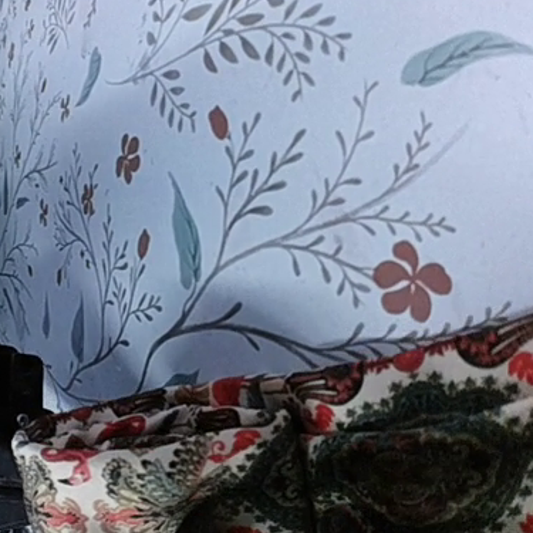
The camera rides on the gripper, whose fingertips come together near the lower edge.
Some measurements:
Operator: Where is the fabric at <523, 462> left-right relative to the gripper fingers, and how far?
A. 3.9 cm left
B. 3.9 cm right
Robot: B
